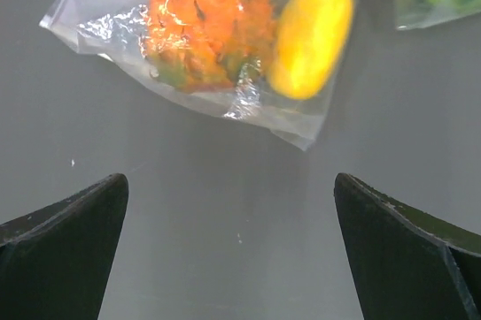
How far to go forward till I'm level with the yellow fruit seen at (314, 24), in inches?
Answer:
About 5.9 in.
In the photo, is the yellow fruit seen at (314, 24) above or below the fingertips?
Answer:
Above.
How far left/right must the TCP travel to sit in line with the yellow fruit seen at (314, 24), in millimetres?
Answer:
61 mm to the right.
